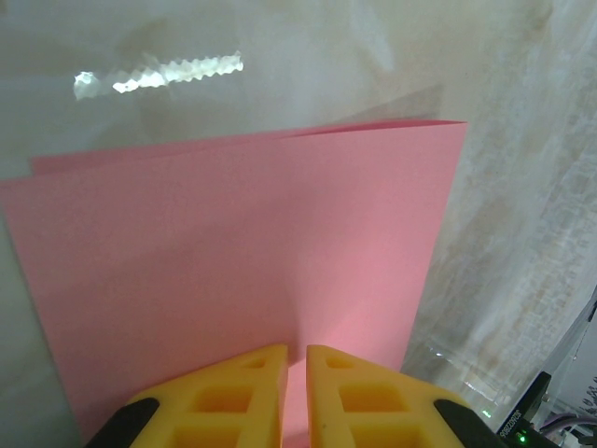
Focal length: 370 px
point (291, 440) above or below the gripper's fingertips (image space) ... below
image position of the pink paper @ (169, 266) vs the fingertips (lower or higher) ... higher
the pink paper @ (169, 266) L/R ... left
